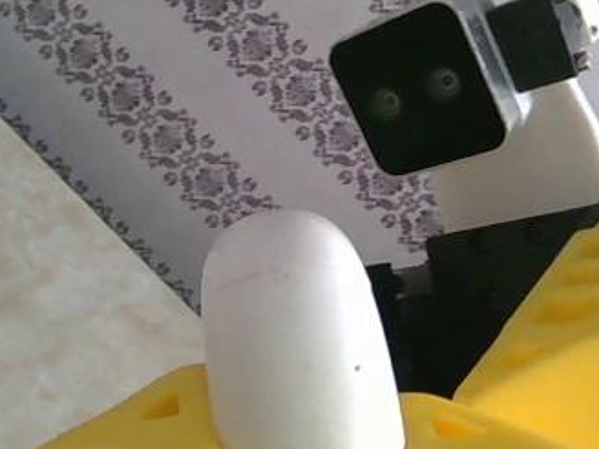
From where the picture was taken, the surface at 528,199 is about 18.9 cm away.
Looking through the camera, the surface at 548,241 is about 17.4 cm away.
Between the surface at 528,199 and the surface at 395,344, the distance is 5.2 cm.
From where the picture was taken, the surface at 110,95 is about 71.5 cm away.
